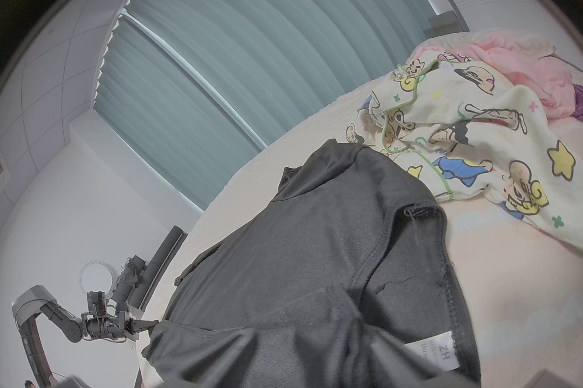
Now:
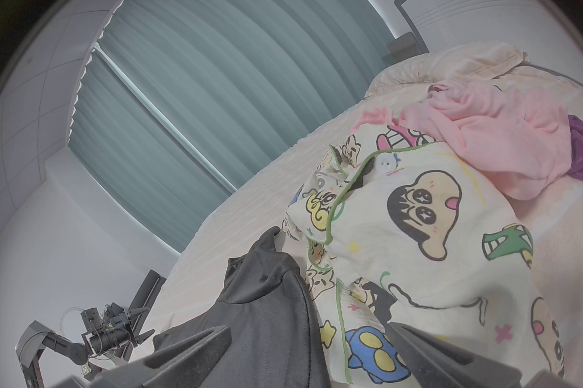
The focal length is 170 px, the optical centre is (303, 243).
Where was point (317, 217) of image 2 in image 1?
[406, 82]
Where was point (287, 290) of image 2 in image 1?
[361, 163]
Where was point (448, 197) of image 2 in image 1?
[487, 78]
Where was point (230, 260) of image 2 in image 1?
[285, 170]
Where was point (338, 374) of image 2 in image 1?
[436, 188]
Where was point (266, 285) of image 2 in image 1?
[337, 165]
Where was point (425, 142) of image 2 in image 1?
[469, 60]
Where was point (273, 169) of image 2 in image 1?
[313, 120]
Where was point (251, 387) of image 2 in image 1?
[324, 245]
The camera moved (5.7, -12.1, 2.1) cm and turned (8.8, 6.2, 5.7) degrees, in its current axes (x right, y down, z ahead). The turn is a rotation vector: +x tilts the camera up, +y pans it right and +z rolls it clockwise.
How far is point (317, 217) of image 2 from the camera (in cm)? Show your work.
Same point in image 1: (406, 82)
Lens distortion: too large to triangulate
Depth by eye ≈ 11.5 cm
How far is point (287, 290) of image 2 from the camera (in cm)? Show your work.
Same point in image 1: (361, 163)
Lens distortion: too large to triangulate
Depth by eye ≈ 18.0 cm
